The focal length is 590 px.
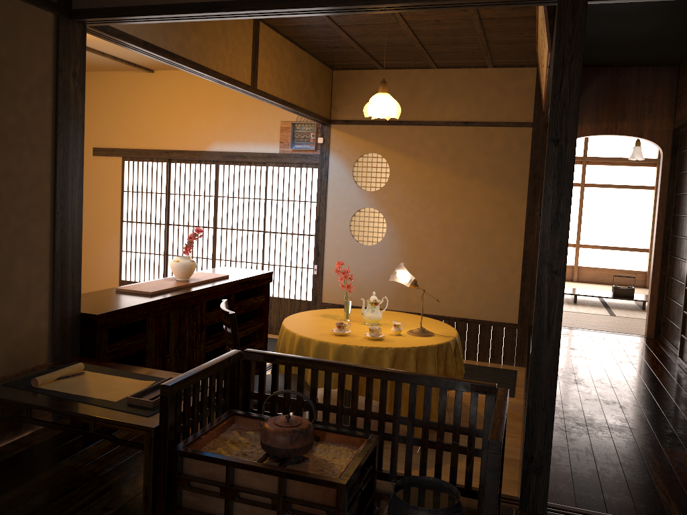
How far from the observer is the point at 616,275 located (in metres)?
7.75

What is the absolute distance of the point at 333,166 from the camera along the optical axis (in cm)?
662

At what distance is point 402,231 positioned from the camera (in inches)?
253

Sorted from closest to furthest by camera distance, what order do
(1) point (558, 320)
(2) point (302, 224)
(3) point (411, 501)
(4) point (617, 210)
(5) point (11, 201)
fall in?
(3) point (411, 501) → (1) point (558, 320) → (5) point (11, 201) → (2) point (302, 224) → (4) point (617, 210)

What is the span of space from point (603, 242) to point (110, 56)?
11258 mm

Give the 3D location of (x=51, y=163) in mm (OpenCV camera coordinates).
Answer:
(-1411, -370, 2879)

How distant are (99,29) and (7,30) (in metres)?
0.58

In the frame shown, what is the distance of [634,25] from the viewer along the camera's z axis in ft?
14.5

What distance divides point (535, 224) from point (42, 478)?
4.90 metres

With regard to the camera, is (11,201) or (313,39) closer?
(11,201)

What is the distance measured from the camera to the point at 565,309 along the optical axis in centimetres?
713

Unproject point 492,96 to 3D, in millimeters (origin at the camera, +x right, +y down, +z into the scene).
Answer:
(1516, -1463, 6067)

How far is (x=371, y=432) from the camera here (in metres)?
2.52

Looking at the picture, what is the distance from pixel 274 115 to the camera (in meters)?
6.81

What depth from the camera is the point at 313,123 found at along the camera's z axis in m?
6.66

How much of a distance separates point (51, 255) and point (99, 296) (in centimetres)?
71

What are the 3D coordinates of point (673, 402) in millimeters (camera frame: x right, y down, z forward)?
(2132, 1044, 3837)

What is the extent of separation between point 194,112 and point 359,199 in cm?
231

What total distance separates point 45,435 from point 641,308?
693 centimetres

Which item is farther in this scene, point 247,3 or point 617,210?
point 617,210

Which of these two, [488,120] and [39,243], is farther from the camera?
[488,120]

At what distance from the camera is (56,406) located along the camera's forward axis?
2310mm

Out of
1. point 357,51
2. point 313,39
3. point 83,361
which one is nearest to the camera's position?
point 83,361
